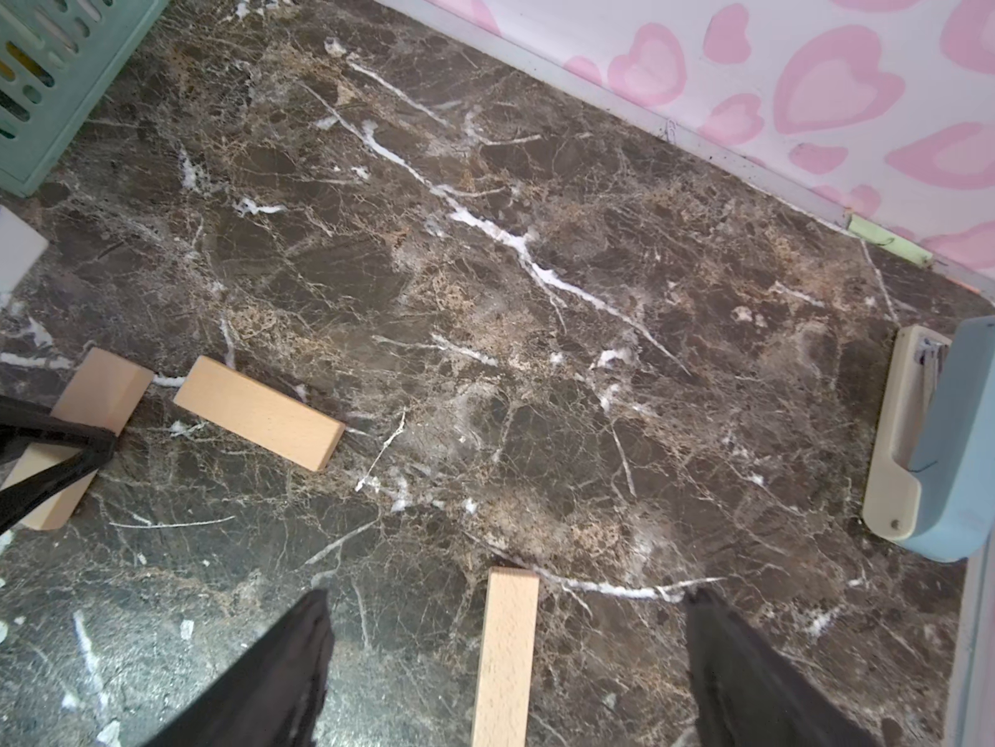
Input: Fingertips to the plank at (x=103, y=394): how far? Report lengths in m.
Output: 0.265
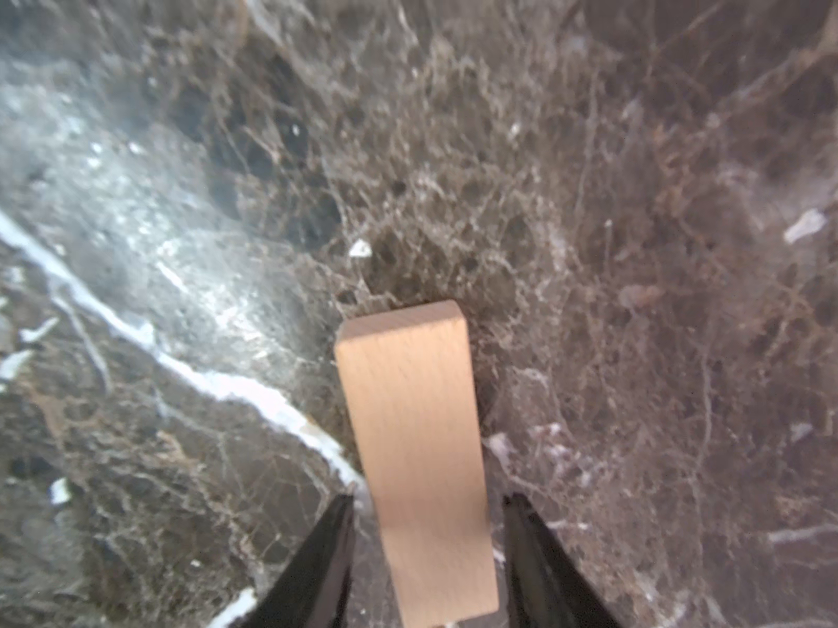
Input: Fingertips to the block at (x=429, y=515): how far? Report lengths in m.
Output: 0.012
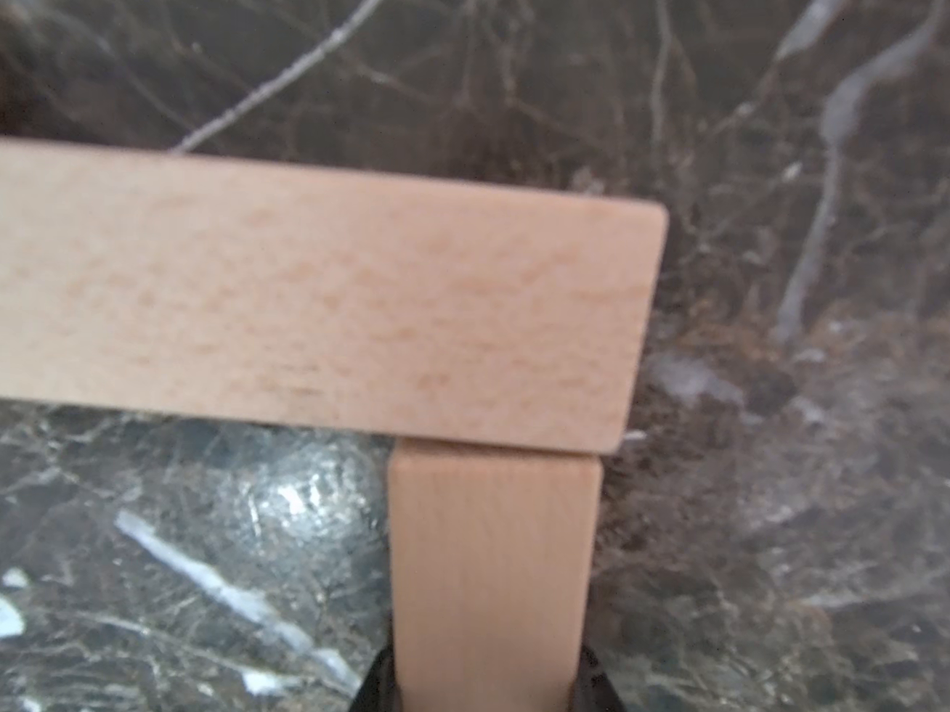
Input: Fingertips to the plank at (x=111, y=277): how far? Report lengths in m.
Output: 0.086
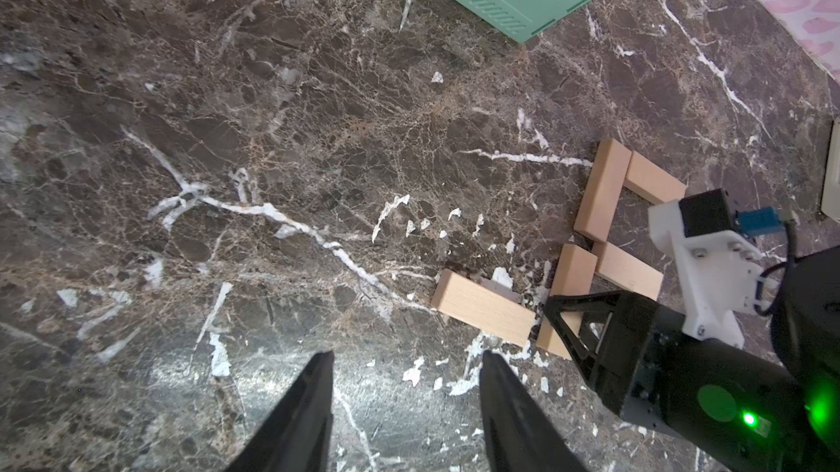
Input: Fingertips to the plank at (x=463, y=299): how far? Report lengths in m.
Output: 0.155
